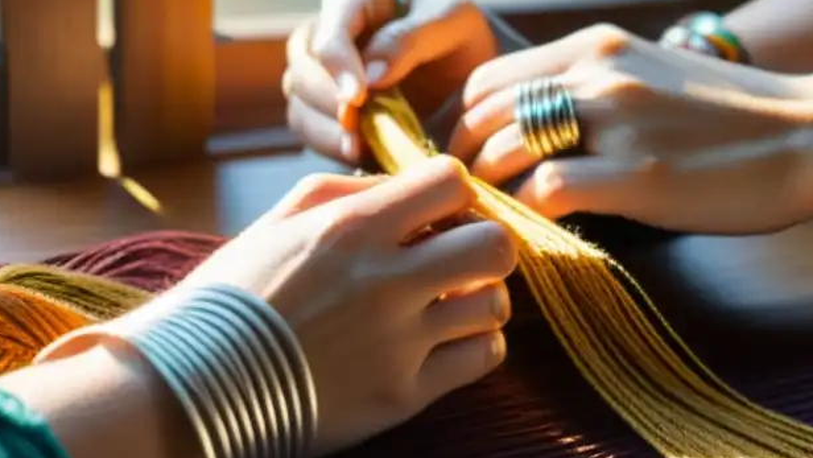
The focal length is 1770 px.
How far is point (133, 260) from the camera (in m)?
0.924
